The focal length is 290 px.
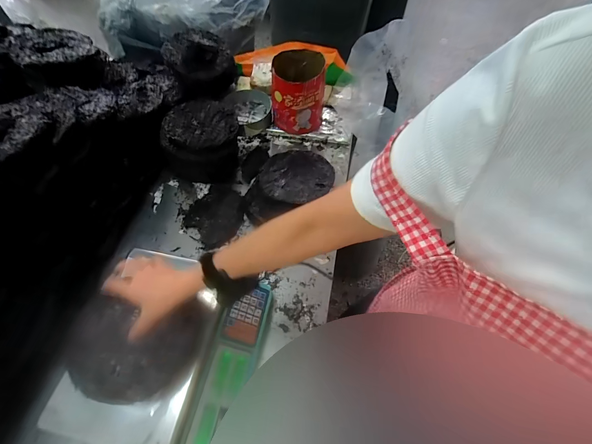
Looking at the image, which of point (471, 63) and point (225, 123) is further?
point (471, 63)

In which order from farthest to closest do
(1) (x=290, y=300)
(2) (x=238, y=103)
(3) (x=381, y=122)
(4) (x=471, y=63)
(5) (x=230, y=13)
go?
(4) (x=471, y=63) → (5) (x=230, y=13) → (2) (x=238, y=103) → (3) (x=381, y=122) → (1) (x=290, y=300)

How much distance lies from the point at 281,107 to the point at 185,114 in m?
0.274

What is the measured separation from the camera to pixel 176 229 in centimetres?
76.1

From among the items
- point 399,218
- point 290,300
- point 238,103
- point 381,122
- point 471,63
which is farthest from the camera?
point 471,63

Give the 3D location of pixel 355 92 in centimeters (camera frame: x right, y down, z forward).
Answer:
(20.1, -44.3, 99.1)

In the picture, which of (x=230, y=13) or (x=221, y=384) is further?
(x=230, y=13)

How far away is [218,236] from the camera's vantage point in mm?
747

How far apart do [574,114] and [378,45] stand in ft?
3.564

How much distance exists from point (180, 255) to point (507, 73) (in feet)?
2.325

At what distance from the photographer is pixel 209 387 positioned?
53.0cm

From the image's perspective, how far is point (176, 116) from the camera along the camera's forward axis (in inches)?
31.25

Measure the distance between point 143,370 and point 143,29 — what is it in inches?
45.45

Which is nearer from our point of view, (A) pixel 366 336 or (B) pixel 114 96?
(A) pixel 366 336

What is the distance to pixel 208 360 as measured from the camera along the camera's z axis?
534 mm

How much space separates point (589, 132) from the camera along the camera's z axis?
0.162 meters

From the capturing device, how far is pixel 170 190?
32.65 inches

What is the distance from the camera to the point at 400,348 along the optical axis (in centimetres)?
58.9

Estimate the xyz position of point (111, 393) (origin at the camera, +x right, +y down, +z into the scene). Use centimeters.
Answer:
(-28.1, 26.1, 44.1)

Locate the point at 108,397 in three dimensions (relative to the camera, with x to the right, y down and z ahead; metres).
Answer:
(-0.283, 0.264, 0.438)

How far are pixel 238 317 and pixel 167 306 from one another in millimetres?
179

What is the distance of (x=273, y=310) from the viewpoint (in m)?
0.657

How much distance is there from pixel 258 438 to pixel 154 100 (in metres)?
0.870
